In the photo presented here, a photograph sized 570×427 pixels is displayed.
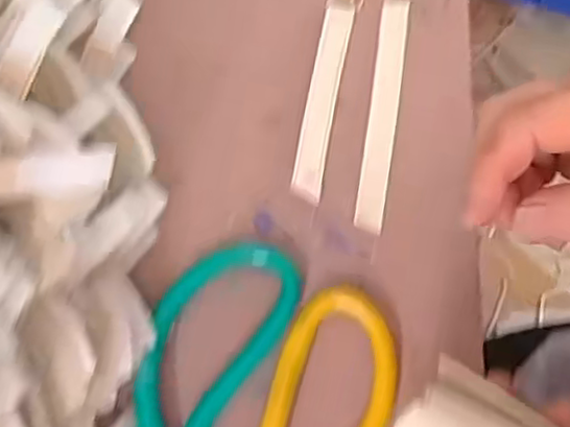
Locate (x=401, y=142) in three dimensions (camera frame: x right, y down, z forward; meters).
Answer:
(0.056, -0.034, 0.339)

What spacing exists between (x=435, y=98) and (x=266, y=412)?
16.2 cm

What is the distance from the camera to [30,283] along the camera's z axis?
0.902 ft

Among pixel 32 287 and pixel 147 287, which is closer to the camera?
pixel 32 287

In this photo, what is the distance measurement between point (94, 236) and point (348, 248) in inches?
4.14

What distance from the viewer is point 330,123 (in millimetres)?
334

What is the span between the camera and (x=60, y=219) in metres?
0.280

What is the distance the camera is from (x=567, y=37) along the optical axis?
1.037m

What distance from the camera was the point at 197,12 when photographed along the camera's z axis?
0.365 meters

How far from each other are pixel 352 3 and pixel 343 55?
0.027 m

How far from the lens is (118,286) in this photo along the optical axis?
0.316 metres

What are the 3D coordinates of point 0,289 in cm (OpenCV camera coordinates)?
(-9.6, 2.5, 26.9)

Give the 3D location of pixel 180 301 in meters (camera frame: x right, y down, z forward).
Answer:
(-0.042, 0.035, 0.318)

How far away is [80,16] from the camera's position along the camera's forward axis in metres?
0.332

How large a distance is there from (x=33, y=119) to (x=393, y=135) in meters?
0.155

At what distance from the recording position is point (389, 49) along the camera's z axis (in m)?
0.340

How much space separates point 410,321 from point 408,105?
0.333ft

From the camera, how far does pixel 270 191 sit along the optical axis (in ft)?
1.082

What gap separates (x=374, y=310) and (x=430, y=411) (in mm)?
68
